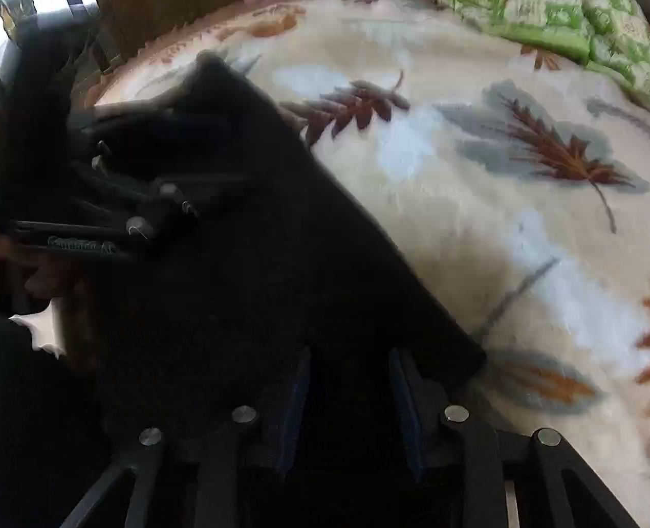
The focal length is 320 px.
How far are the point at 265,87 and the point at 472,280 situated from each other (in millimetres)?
217

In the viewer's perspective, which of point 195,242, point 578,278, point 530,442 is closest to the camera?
point 530,442

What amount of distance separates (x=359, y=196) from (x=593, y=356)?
146mm

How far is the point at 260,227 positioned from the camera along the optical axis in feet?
0.524

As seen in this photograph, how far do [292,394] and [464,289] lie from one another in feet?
0.277

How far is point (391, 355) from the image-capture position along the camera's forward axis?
11.2 centimetres

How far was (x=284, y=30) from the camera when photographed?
0.316 meters

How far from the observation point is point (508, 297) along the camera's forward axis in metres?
0.120

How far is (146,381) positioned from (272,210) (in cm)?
11.0

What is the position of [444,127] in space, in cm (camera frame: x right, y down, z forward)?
(7.8, -9.3, 18.7)

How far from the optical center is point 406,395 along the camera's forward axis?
8.9cm

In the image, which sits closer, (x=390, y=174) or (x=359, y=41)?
(x=390, y=174)

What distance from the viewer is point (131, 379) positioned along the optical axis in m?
0.132

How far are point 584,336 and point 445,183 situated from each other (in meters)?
0.109

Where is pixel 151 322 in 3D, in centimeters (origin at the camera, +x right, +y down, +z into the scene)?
(-9.1, 2.9, 14.6)

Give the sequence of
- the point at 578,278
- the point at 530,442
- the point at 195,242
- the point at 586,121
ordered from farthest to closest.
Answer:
the point at 586,121 → the point at 195,242 → the point at 578,278 → the point at 530,442

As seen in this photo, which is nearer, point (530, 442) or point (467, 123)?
point (530, 442)

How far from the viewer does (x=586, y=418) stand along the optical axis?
0.294 feet

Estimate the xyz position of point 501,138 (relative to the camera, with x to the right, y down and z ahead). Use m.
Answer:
(0.116, -0.086, 0.177)

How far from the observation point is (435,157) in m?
0.173

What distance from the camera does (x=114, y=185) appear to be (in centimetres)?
13.2

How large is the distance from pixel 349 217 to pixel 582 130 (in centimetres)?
21.6

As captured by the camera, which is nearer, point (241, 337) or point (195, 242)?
point (241, 337)
